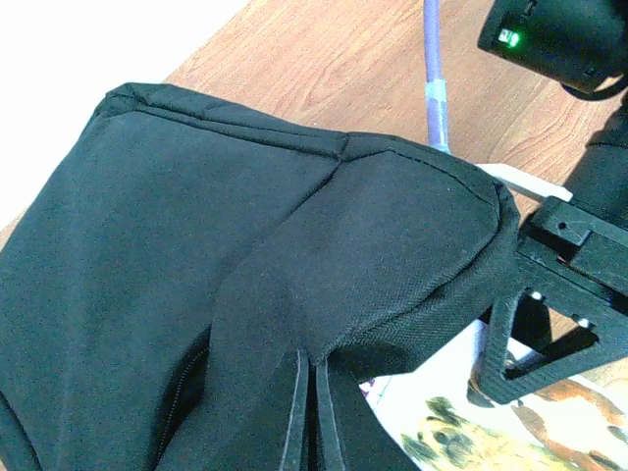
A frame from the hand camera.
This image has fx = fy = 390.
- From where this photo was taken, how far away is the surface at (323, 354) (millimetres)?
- About 88 mm from the camera.
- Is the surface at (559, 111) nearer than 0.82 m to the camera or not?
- yes
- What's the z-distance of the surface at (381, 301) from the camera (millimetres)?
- 97 mm from the camera.
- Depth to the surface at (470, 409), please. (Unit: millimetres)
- Around 214 mm.
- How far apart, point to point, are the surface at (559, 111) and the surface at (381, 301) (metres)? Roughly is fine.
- I get 0.36 m.
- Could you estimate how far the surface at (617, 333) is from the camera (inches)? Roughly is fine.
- Looks like 6 in.
